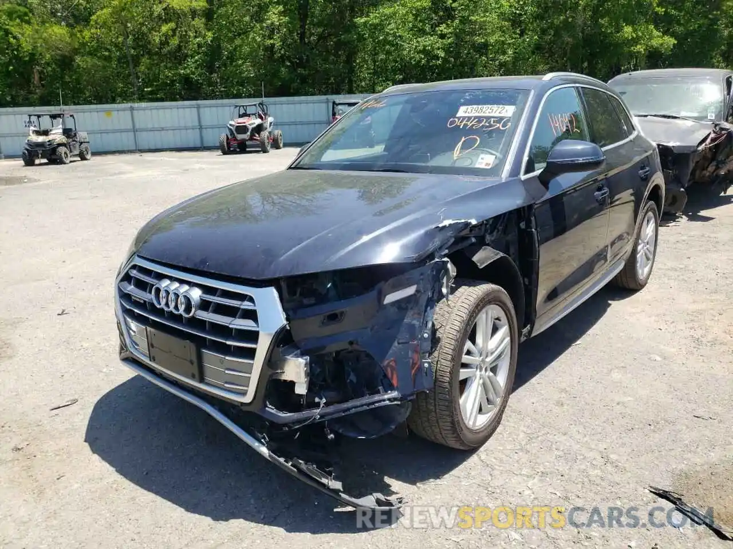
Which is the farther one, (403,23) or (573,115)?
(403,23)

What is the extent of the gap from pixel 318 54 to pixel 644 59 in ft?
52.7

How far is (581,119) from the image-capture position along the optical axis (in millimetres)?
4340

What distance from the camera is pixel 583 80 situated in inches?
180

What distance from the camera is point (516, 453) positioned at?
3.14 metres

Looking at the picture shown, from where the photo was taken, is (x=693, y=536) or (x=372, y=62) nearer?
(x=693, y=536)

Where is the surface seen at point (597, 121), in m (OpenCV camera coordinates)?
(1.73, -1.15, 4.61)

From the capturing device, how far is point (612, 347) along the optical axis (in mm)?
4438

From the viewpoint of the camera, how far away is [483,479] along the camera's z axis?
2.93m

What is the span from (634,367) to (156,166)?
1804 centimetres

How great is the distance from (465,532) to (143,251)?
6.54 feet

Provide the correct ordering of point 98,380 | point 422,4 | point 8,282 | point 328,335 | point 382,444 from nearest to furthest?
point 328,335 → point 382,444 → point 98,380 → point 8,282 → point 422,4

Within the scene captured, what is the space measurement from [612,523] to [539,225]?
1.57 m

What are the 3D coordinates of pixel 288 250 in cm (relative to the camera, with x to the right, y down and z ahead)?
(-33, -10, 261)

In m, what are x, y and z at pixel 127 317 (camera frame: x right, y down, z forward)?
(-1.20, 0.21, 3.08)

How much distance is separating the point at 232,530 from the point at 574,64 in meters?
29.5

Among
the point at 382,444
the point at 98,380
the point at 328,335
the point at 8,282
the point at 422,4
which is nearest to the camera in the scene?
the point at 328,335

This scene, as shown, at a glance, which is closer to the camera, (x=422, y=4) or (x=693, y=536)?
(x=693, y=536)

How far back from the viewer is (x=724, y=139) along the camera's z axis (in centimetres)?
801

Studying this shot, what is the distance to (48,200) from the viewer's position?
12188 millimetres

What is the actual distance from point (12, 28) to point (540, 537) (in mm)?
43524

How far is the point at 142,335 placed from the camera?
296 cm

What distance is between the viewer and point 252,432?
2604 mm
